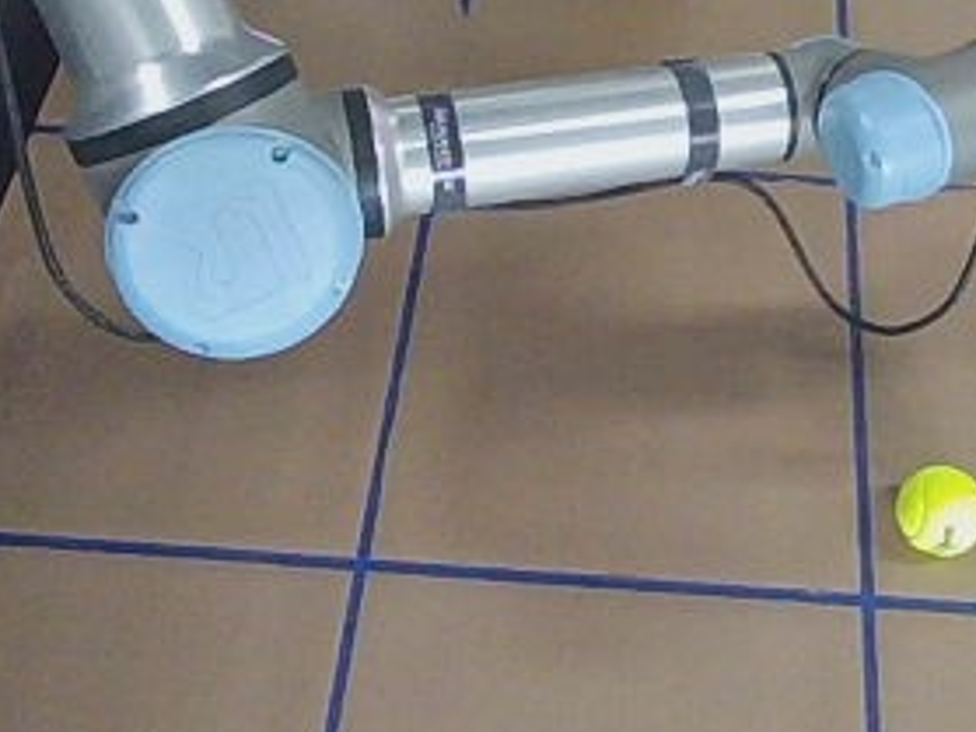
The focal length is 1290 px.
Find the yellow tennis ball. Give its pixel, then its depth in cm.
(942, 509), 98.6 cm
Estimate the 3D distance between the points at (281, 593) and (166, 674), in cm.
9.9
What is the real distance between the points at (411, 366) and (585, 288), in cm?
17.0
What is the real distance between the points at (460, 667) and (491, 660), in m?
0.024
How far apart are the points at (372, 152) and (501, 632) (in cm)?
42.8
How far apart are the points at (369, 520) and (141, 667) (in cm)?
19.7
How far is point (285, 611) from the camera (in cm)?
100.2
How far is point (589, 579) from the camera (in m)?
1.015
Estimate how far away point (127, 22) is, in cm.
60.3
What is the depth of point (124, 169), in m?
0.592
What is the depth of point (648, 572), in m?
1.019
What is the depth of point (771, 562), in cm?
102.2
